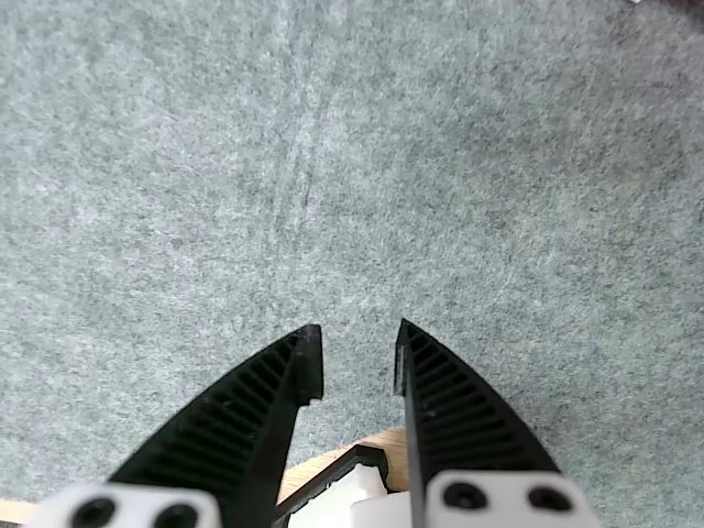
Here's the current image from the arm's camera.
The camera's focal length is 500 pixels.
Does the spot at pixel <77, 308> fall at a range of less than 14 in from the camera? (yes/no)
Yes

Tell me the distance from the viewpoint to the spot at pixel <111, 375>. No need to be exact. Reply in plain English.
8 in, roughly.

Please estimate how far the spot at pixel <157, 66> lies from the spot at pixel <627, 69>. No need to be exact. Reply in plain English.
About 6 in.

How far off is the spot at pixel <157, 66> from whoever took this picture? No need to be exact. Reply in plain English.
6 in.

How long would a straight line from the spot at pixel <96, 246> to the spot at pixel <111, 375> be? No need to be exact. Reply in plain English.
Looks like 2 in.

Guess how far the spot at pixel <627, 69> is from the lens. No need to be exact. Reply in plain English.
The camera is 6 in from the spot at pixel <627, 69>.

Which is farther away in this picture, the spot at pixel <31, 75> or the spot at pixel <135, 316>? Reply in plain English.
the spot at pixel <135, 316>

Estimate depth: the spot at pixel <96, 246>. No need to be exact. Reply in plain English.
The depth is 7 in.

